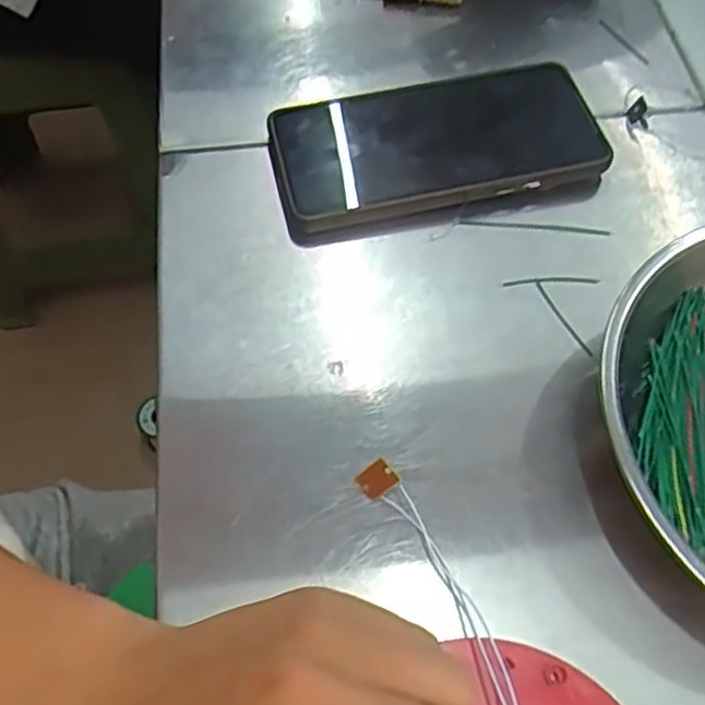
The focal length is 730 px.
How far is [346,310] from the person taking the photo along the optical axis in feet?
1.10

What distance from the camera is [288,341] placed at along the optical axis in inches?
12.86

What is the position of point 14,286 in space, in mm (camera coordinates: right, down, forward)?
(-563, -110, 1220)

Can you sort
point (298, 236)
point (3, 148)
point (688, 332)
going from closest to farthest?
1. point (688, 332)
2. point (298, 236)
3. point (3, 148)

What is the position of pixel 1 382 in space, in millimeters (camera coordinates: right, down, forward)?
(-594, 51, 1239)

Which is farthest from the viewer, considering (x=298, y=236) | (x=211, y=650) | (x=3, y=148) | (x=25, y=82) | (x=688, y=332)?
(x=3, y=148)

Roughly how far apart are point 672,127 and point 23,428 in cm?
118.0

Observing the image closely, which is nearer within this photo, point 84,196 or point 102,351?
point 102,351

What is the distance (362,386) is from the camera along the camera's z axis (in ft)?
1.04

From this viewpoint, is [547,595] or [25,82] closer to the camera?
[547,595]

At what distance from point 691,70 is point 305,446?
321 millimetres

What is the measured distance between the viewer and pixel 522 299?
33.9 centimetres

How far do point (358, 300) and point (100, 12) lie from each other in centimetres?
67.7

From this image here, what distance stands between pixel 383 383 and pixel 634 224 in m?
0.15

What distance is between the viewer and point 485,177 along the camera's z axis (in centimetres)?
36.1

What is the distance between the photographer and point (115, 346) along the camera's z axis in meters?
1.21

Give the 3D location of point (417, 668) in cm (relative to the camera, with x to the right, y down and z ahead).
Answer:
(1.9, 9.0, 20.9)

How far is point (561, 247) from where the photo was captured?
353 mm

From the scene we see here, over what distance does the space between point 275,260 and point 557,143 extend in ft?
0.51

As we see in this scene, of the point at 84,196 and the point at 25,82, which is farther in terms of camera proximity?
the point at 84,196

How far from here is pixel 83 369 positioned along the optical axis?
1.22 m

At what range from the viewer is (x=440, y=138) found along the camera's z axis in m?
0.38

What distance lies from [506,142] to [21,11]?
0.64 metres
